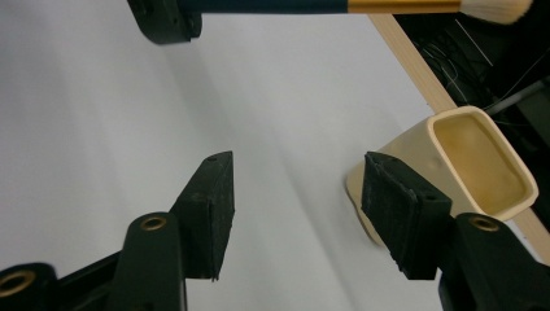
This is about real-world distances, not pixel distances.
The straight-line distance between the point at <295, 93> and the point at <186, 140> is 132 mm.
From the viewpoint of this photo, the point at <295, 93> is 309 mm away.
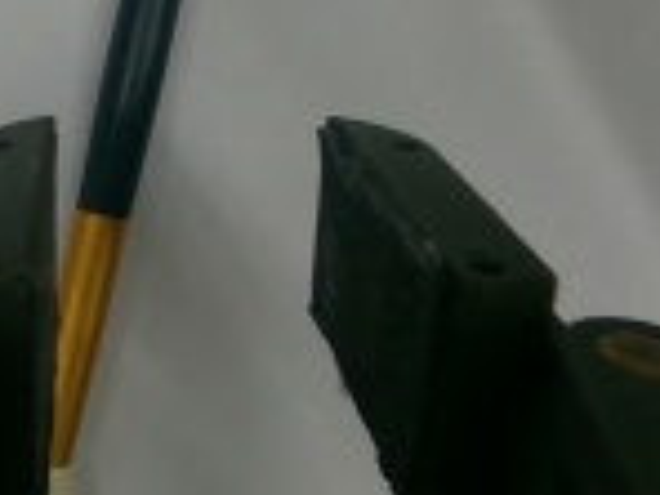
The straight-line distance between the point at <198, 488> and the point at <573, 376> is 84 mm.
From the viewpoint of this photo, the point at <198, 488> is 143 mm away.
